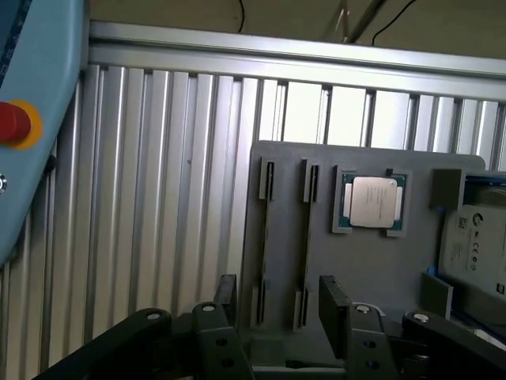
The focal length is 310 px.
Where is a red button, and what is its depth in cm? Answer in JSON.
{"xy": [14, 120], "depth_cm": 21.9}
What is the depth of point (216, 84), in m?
0.28
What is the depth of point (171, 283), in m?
0.29
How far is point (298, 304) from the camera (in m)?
0.27
